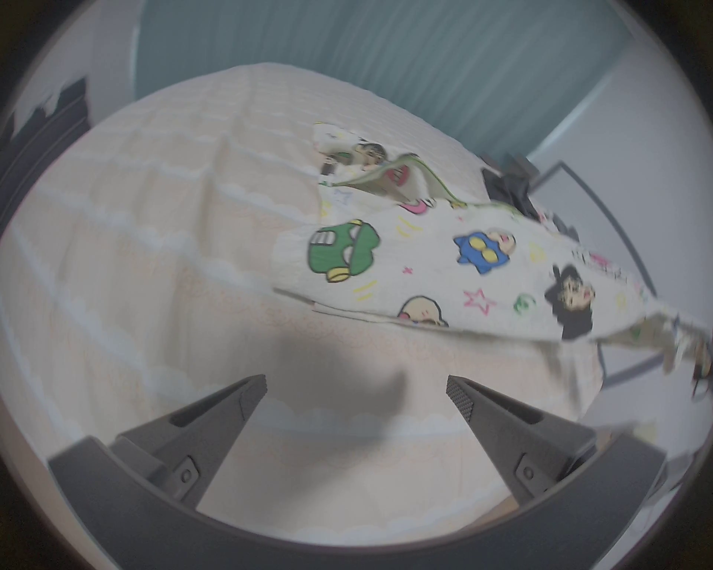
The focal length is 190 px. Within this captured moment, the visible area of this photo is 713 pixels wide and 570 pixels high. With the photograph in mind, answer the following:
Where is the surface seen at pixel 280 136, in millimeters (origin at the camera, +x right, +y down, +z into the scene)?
(-106, -208, 217)

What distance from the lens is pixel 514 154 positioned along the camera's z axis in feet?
3.939

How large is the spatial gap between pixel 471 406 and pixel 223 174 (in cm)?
25.3

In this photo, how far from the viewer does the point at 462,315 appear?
0.405ft

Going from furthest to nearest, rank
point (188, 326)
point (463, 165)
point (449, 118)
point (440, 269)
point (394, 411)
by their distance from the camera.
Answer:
point (449, 118) > point (463, 165) > point (440, 269) > point (394, 411) > point (188, 326)

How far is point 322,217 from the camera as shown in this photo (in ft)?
0.551

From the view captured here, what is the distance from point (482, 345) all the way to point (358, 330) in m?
0.138

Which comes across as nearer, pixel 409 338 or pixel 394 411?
pixel 394 411

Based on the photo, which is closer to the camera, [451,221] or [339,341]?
[339,341]

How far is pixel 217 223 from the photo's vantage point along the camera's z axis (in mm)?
126

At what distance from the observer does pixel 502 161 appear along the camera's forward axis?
1.295 metres

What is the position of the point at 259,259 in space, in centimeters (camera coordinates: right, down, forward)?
(-7.0, -1.8, 12.8)

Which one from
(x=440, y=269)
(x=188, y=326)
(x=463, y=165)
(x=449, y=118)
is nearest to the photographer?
(x=188, y=326)

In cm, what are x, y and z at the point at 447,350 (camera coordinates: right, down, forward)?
(7.9, 5.7, 15.3)

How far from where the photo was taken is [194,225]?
4.52 inches

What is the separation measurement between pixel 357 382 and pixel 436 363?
7.1 cm

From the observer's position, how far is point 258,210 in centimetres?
14.8

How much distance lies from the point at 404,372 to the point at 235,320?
0.118 meters

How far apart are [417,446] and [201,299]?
172 mm

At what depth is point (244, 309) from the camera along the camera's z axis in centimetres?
10.8

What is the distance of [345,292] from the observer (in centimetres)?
13.2

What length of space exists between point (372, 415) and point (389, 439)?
2.2 cm

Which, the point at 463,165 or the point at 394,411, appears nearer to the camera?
the point at 394,411
